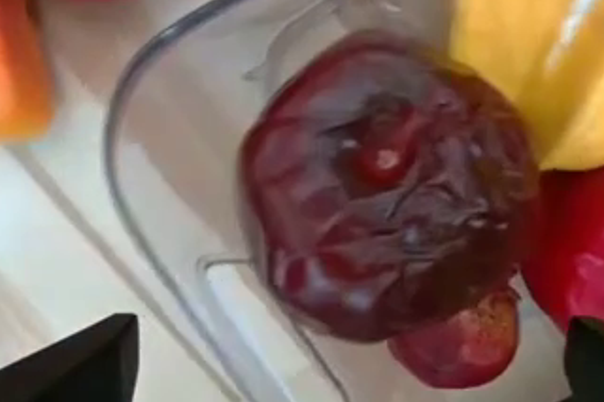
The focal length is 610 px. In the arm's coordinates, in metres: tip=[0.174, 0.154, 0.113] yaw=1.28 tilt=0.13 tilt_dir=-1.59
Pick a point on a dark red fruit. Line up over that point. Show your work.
Dark red fruit: at (387, 185)
Where the gripper would land: (362, 273)
Offset right in the image: about 0.004 m
Offset up in the image: about 0.018 m
Image right, in the arm's axes = (cos(yaw), sin(yaw)) = (cos(1.28), sin(1.28)) = (0.287, 0.958)
Image up, in the arm's axes = (-sin(yaw), cos(yaw)) = (-0.958, 0.287)
Move = offset right * image right + offset up * image up = 0.004 * (0.287, 0.958) + 0.018 * (-0.958, 0.287) = (-0.016, 0.009) m
Target = tip + move = (0.174, 0.154) + (-0.016, 0.009) = (0.158, 0.163) m
Length of the move = sqrt((-0.016)^2 + 0.009^2) = 0.018 m
Lined up before moving (within 0.02 m)? 0.018 < 0.02, so yes
